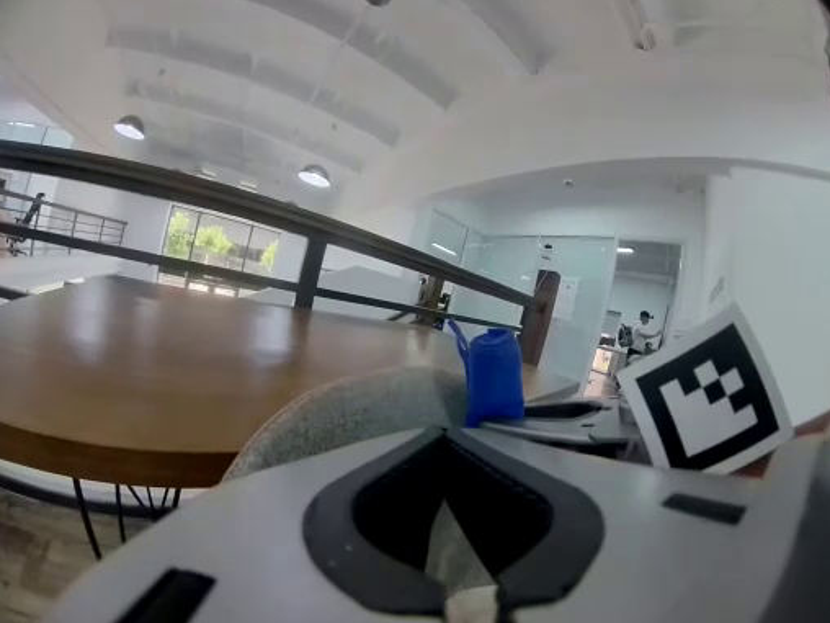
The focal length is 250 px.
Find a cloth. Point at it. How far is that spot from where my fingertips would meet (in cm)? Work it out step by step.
Where the fingertips would meet: pixel (452, 421), depth ≈ 11.0 cm
Cloth: pixel (492, 375), depth ≈ 18.5 cm
Ahead = object depth - fingertip depth = 18.5 - 11.0 = 7.5 cm
Right of the fingertips ≈ 3.6 cm
Down from the fingertips ≈ -0.1 cm
Straight-line distance = √(ahead² + right² + down²) = √(7.5² + 3.6² + (-0.1)²) = 8.3 cm
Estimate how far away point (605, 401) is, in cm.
16.4
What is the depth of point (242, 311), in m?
0.451
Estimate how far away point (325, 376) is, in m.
0.273
